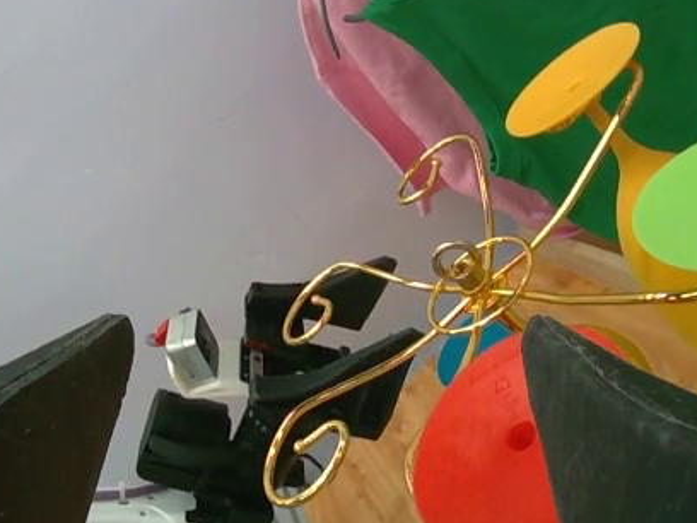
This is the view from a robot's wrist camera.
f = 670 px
Query: From this vantage point, how far off is the spot at pixel 569,231? Answer in inches. Round it. Tell me briefly.
Result: It's about 29 inches away.
Query: What is the true 3D distance from the spot at pixel 385,91 to the spot at pixel 569,231? Answer in inches. Round it. Tell me briefly.
Result: About 10 inches.
Query: How far from the camera would you say the spot at pixel 199,17 is? Answer in inches. Round it. Tell me briefly.
Result: 30 inches from the camera.
Query: From this vantage point, how far off is the spot at pixel 385,91? Answer in inches. Round it. Tell me briefly.
Result: About 27 inches from the camera.
Query: What depth would a depth sensor at the camera report for the spot at pixel 57,120? Answer in inches. Round it. Tell me briefly.
Result: That's 30 inches.
Query: Find which of the spot at pixel 205,351 and the spot at pixel 246,139 lies farther from the camera. Tell me briefly.
Result: The spot at pixel 246,139 is deeper.
Query: How far into the scene is the spot at pixel 433,349, counting from the camera? Answer in inches. Round it. Tell me briefly.
Result: About 35 inches.
